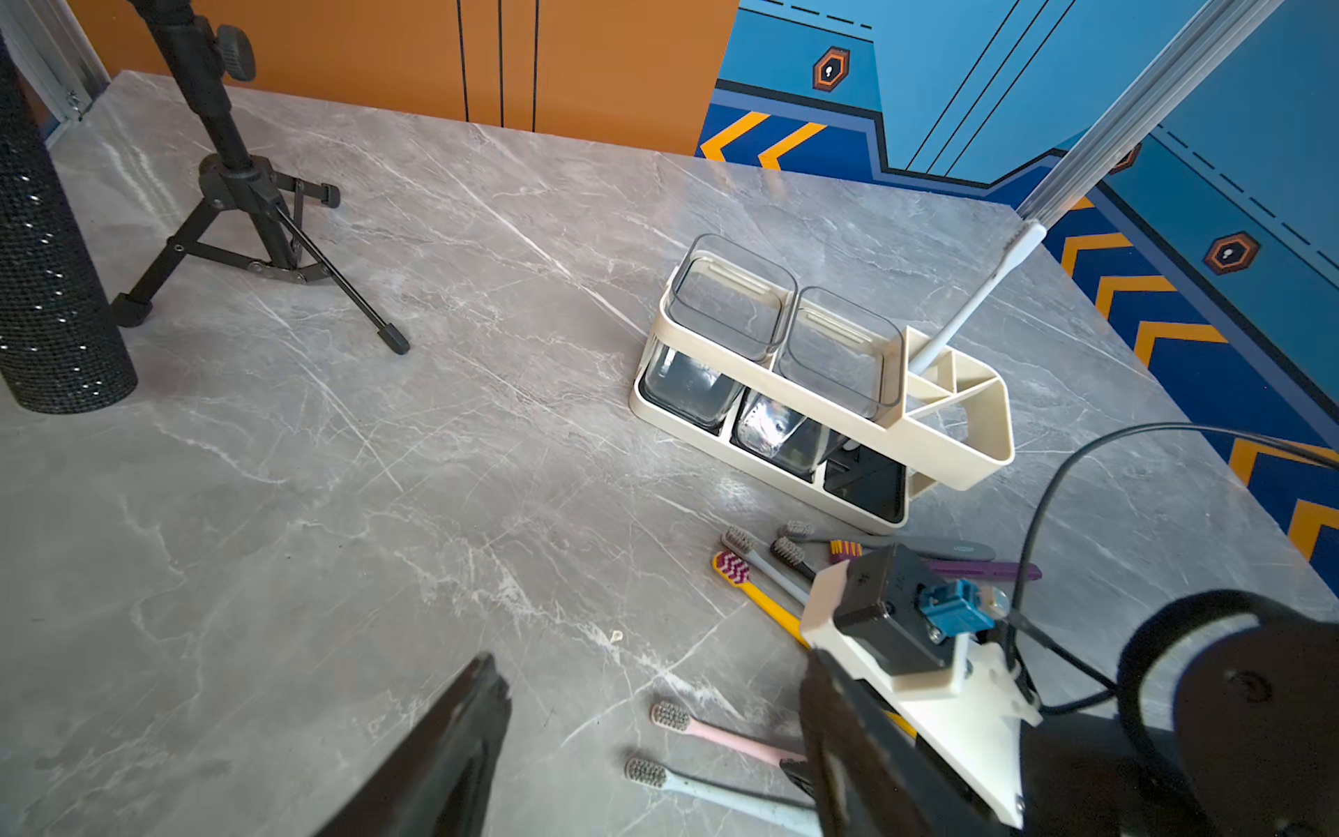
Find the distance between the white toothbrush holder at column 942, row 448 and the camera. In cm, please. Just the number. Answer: 27.6
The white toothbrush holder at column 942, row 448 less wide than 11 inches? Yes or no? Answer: Yes.
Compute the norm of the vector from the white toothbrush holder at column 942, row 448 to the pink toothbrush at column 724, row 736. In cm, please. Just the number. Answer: 20.0
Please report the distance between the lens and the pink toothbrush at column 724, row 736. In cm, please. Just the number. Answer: 26.4
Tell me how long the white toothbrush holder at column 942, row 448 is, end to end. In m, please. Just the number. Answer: 0.219
